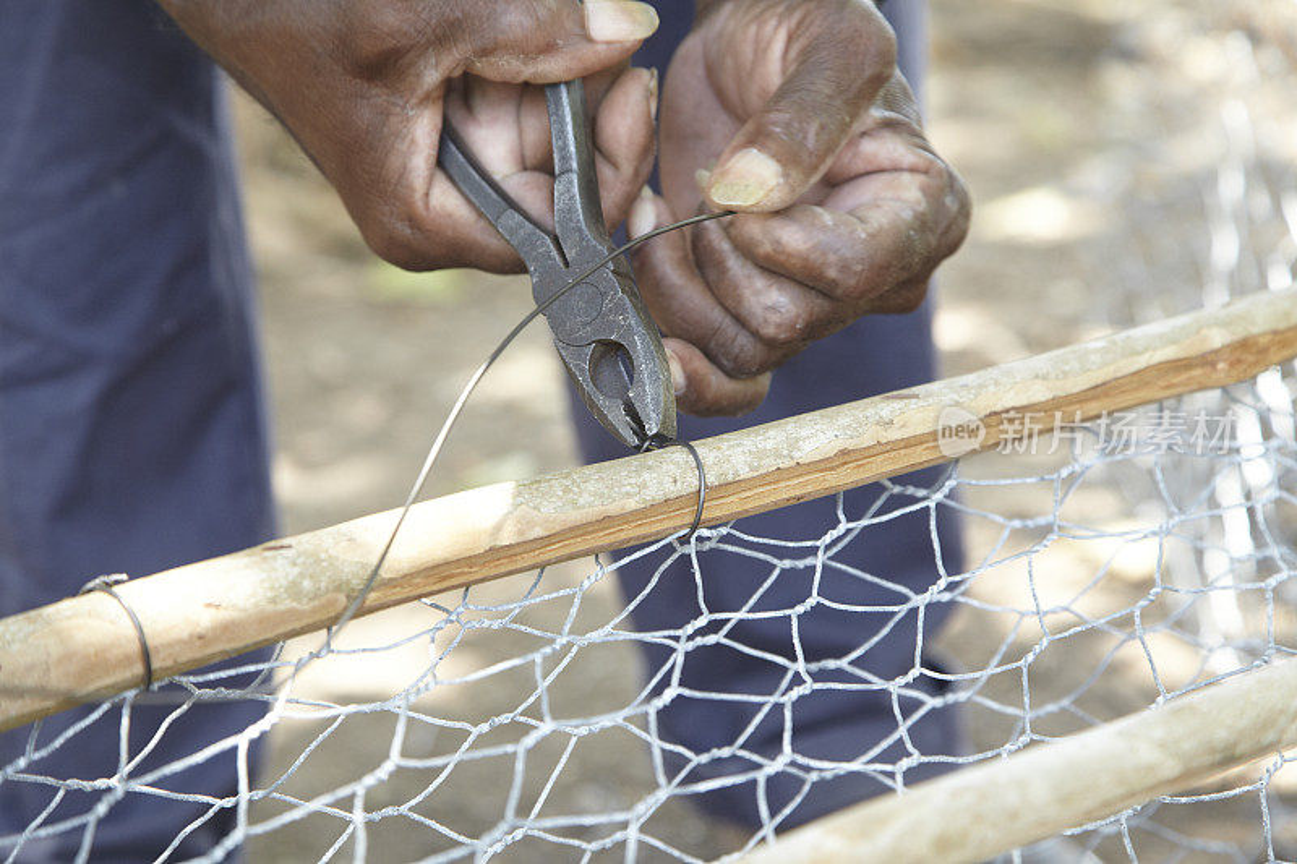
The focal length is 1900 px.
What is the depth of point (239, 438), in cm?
90.7
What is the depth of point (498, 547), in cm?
59.6
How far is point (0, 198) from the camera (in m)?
0.811
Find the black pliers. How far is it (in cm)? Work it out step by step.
Position in the image: (565, 256)
Opposite edges: (548, 88), (649, 441)
Span in pixels = √((649 - 548)² + (441 - 88)²) = 367 px
Physical span ≈ 12.5 cm
Distance from the camera = focal length · physical span / span in pixels = 1900 · 12.5 / 367 = 64.7 cm
